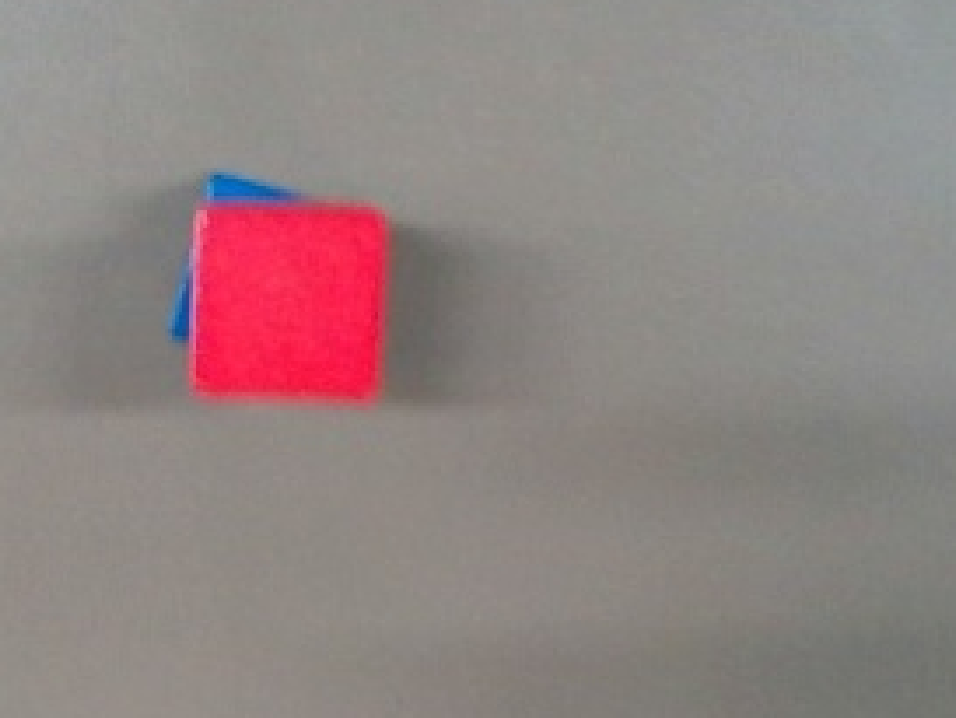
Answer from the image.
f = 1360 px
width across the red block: 4.8 cm
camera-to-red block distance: 35.3 cm
